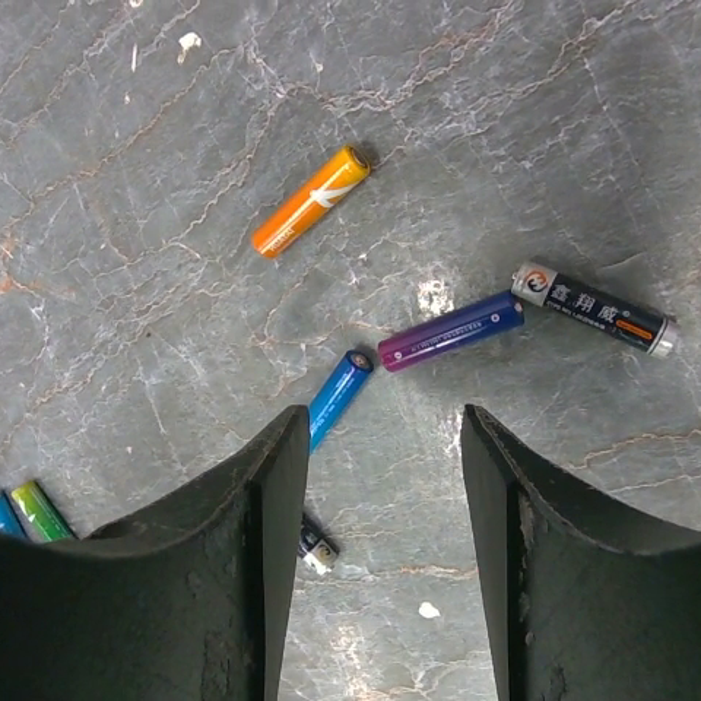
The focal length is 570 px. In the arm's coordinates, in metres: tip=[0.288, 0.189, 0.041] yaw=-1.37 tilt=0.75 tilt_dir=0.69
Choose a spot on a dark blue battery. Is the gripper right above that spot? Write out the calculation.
Dark blue battery: at (333, 397)
Spot straight below the gripper: (423, 388)
Gap right in the picture ≈ -0.026 m
Gap up in the picture ≈ -0.004 m
Picture right, in the arm's axes = (cos(yaw), sin(yaw)) = (cos(-1.37), sin(-1.37)) = (0.199, -0.980)
Picture up, in the arm's axes = (-sin(yaw), cos(yaw)) = (0.980, 0.199)
Move = gap right × picture right + gap up × picture up = -0.026 × (0.199, -0.980) + (-0.004) × (0.980, 0.199) = (-0.009, 0.025) m
Goal = tip + move = (0.288, 0.189) + (-0.009, 0.025) = (0.279, 0.214) m
Length of the move = √((-0.009)² + 0.025²) = 0.027 m
Lined up (within 0.02 m)? 0.027 ≥ 0.02, so no
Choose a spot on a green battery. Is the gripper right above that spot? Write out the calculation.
Green battery: at (41, 514)
Spot straight below the gripper: (423, 388)
Gap right in the picture ≈ -0.181 m
Gap up in the picture ≈ -0.080 m
Picture right, in the arm's axes = (cos(yaw), sin(yaw)) = (cos(-1.37), sin(-1.37)) = (0.199, -0.980)
Picture up, in the arm's axes = (-sin(yaw), cos(yaw)) = (0.980, 0.199)
Move = gap right × picture right + gap up × picture up = -0.181 × (0.199, -0.980) + (-0.080) × (0.980, 0.199) = (-0.114, 0.161) m
Goal = tip + move = (0.288, 0.189) + (-0.114, 0.161) = (0.174, 0.350) m
Length of the move = √((-0.114)² + 0.161²) = 0.197 m
Lined up (within 0.02 m)? 0.197 ≥ 0.02, so no
